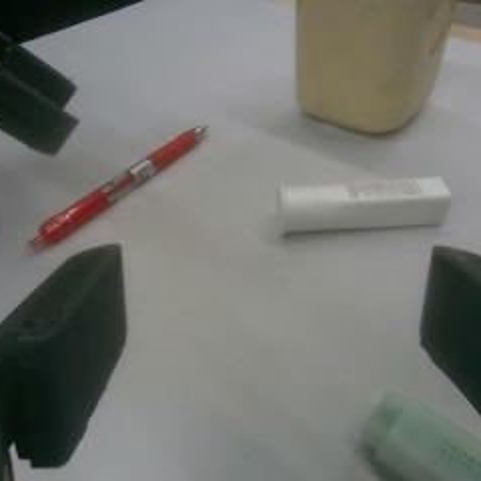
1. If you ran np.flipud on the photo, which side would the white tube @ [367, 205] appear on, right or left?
Right
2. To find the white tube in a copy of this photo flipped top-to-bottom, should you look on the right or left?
Right
